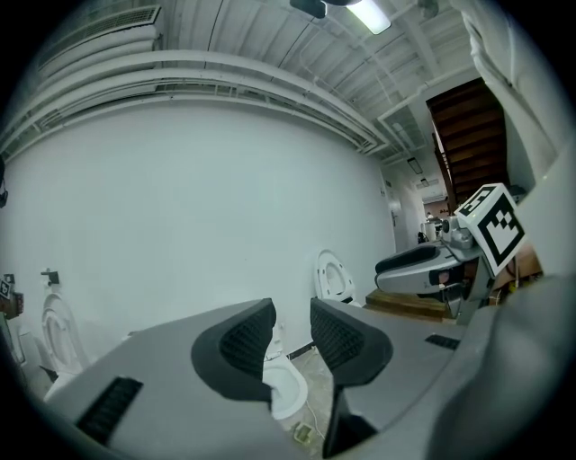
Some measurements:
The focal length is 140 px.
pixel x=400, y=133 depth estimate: 164cm.
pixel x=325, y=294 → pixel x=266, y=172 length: 118cm.
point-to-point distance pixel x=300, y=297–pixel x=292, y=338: 40cm.
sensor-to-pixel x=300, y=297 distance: 117cm.
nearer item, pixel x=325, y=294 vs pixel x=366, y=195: Pixel x=325, y=294.
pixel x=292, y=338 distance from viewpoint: 106cm.
